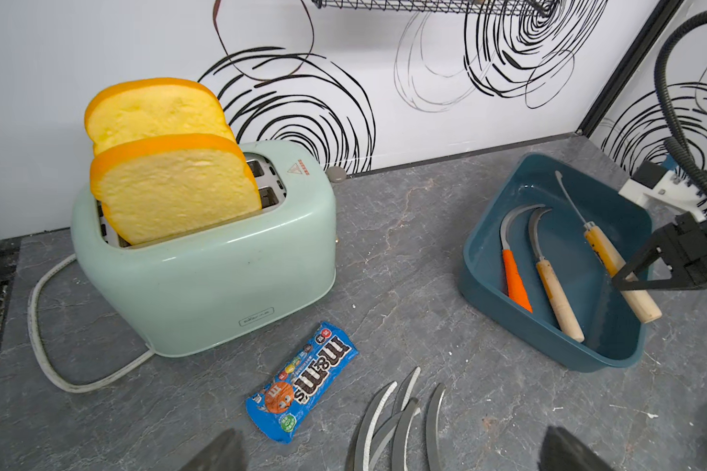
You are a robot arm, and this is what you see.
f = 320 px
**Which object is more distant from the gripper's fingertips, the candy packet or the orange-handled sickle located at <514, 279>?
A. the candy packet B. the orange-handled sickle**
B

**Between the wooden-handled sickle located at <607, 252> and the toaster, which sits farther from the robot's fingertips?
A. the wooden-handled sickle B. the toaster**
A

